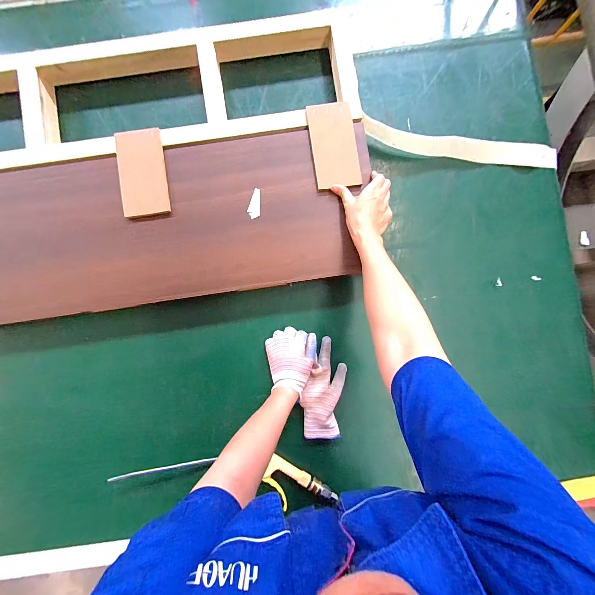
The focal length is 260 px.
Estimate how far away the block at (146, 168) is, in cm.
49.9
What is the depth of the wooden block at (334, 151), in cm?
50.5
